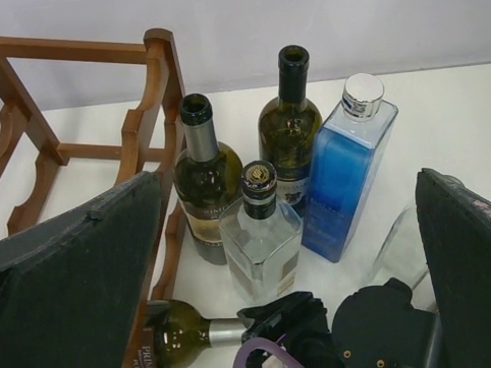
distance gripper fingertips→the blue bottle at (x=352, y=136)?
9.7 inches
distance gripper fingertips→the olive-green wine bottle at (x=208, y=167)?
11.7 inches
